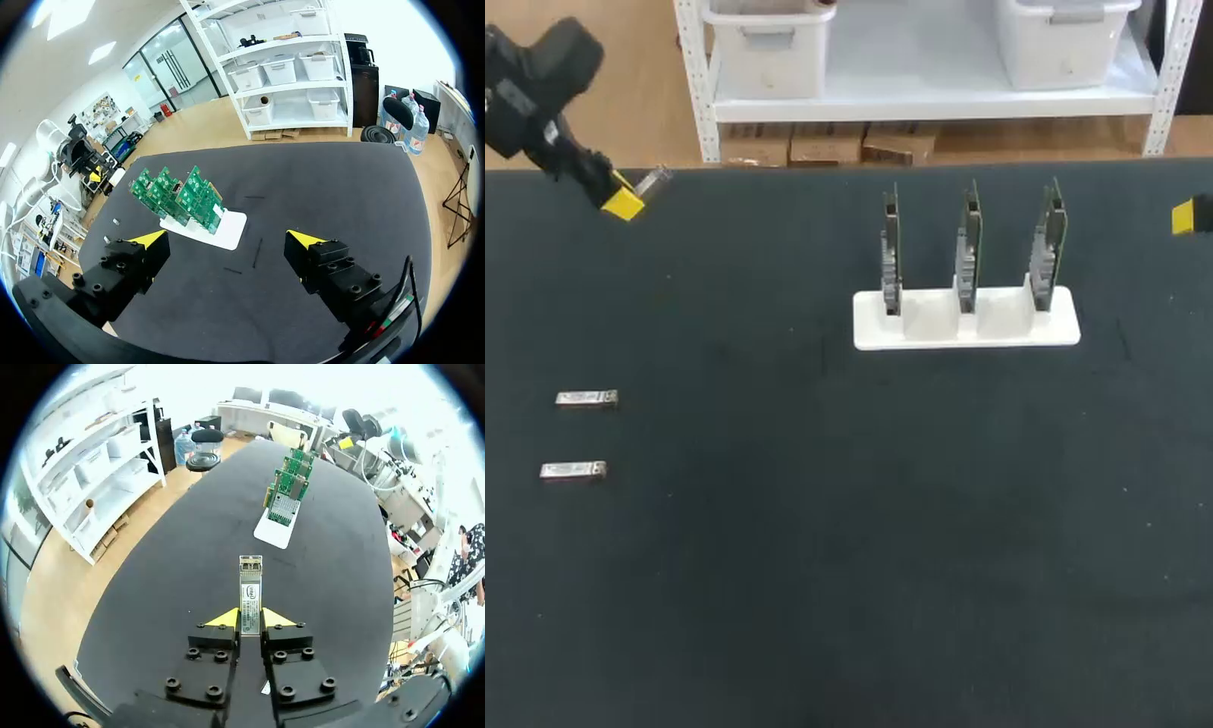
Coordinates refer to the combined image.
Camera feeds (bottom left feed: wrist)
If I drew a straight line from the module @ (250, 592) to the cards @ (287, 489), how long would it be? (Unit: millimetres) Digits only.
226
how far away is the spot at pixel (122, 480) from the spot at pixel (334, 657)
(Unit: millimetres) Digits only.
1837
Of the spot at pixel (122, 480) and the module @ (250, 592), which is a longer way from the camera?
spot at pixel (122, 480)
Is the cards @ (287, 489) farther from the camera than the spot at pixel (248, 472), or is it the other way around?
spot at pixel (248, 472)
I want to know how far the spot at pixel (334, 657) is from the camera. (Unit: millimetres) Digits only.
229
